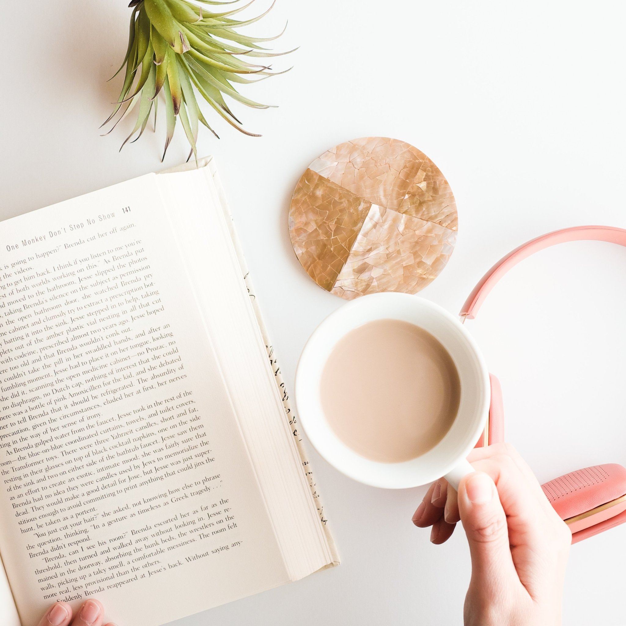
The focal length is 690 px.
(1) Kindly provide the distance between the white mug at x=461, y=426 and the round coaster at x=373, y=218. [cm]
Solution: Around 13.9 cm, point to point.
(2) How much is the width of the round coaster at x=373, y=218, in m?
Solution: Probably around 0.098 m.
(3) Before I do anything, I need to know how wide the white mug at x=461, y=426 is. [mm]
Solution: Maybe 88 mm.
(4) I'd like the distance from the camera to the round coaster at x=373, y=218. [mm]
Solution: That's 402 mm.
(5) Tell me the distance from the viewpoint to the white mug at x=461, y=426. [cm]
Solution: Roughly 32.1 cm from the viewpoint.
